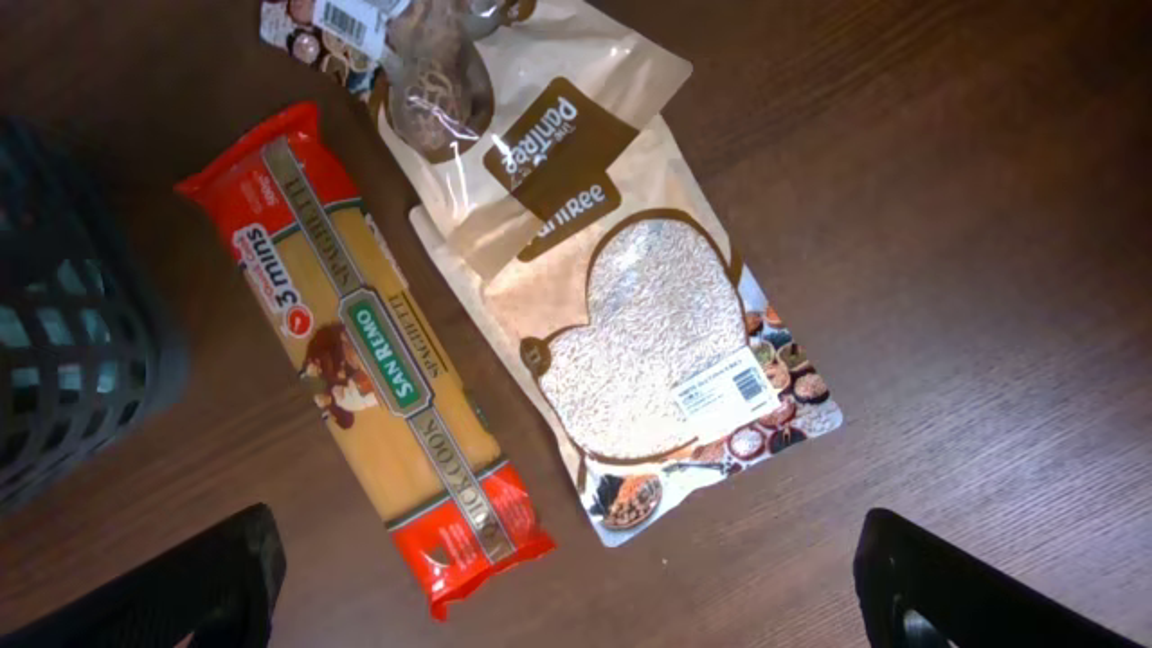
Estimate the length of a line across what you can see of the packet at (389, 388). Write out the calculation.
Actual span ~ 29.7 cm
Opposite edges: (241, 140), (498, 569)
Span in pixels = sqrt((498 - 241)**2 + (569 - 140)**2) = 500 px
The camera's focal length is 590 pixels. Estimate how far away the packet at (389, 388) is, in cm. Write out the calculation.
Depth = focal length * actual span / span in pixels = 590 * 29.7 / 500 = 35.0 cm
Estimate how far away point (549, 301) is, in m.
0.339
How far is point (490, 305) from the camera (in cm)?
34.6
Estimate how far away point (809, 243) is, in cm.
33.8
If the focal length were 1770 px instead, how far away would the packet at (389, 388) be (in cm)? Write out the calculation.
Depth = focal length * actual span / span in pixels = 1770 * 29.7 / 500 = 105.1 cm
